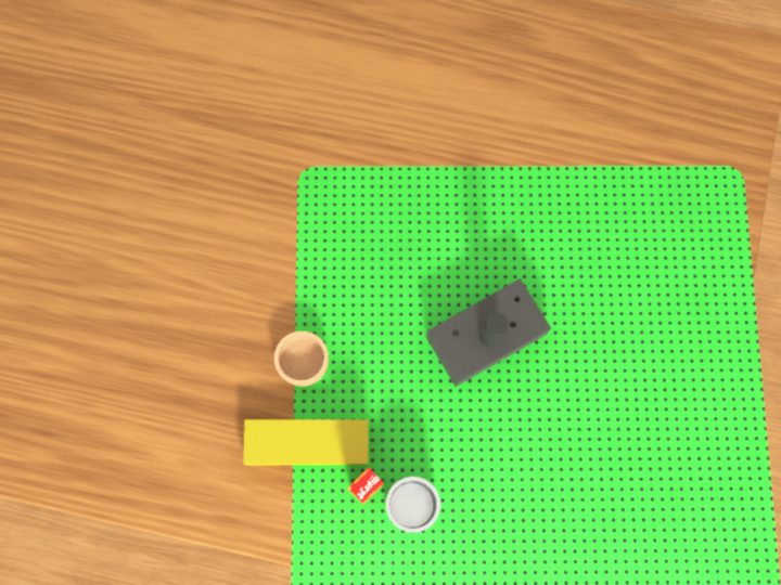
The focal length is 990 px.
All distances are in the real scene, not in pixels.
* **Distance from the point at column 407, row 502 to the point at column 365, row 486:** 0.075 m
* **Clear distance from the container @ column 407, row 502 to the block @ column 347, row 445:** 0.029 m
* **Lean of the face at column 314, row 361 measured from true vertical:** 90 degrees
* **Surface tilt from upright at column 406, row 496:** 90 degrees
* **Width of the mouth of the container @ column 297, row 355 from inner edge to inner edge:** 0.041 m
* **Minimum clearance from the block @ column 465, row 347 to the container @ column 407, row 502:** 0.090 m
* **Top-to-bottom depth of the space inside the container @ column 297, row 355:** 0.017 m
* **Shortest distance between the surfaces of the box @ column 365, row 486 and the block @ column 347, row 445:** 0.006 m
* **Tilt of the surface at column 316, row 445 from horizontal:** 0 degrees
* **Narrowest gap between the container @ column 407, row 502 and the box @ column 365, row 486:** 0.008 m
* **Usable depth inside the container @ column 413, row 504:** 0.043 m
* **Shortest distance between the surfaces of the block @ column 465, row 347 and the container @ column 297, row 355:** 0.091 m
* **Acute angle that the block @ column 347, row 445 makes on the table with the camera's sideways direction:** 0 degrees
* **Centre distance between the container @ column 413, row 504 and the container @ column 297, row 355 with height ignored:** 0.163 m
